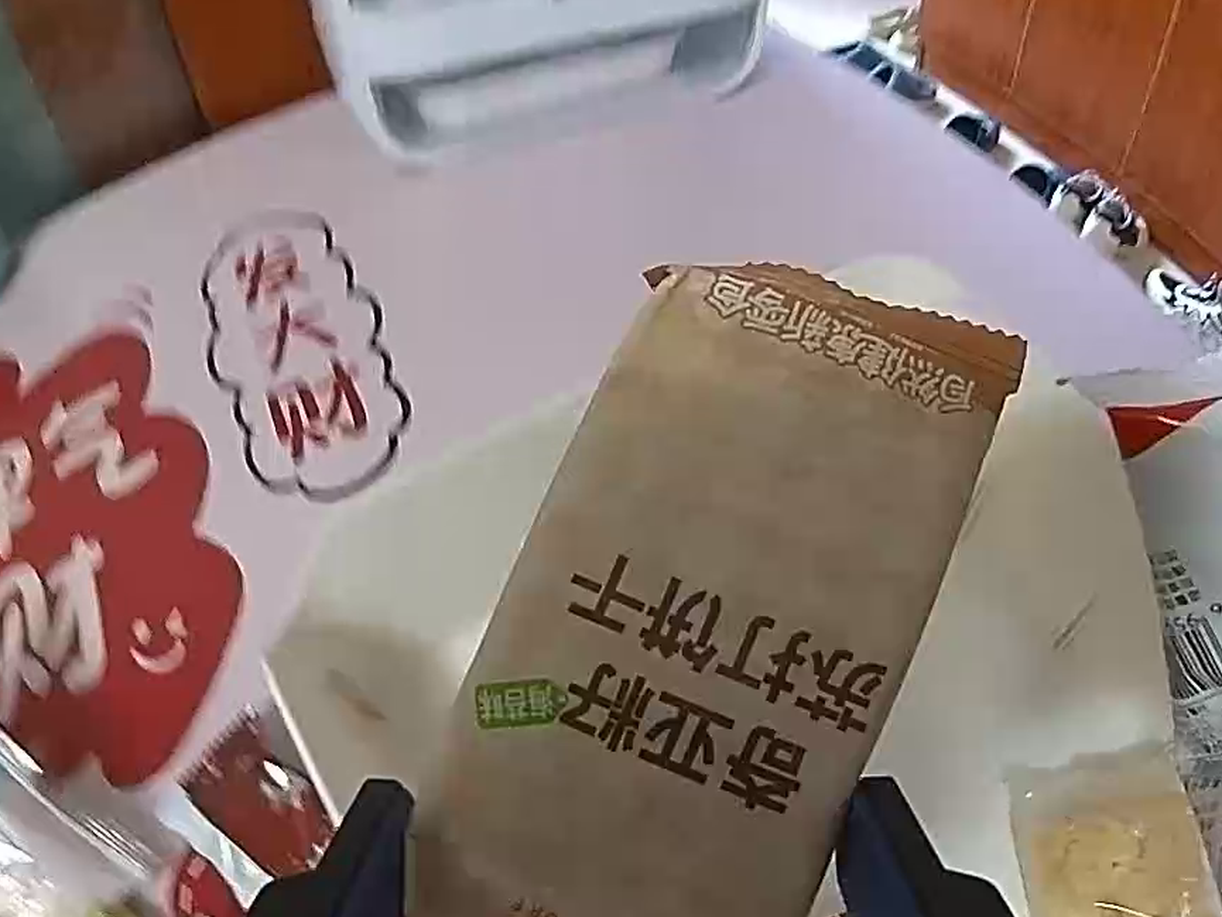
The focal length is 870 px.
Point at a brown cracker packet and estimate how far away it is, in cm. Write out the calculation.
Location: (704, 632)
Opposite edges: (507, 582), (879, 726)
Apparent size = √((879 - 507)² + (726 - 582)²) = 399 px
Physical size ≈ 5.1 cm
Depth = focal length · physical size / apparent size = 870 · 5.1 / 399 = 11.1 cm
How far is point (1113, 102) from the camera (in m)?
1.389
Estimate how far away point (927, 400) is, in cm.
11.5
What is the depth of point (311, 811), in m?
0.257
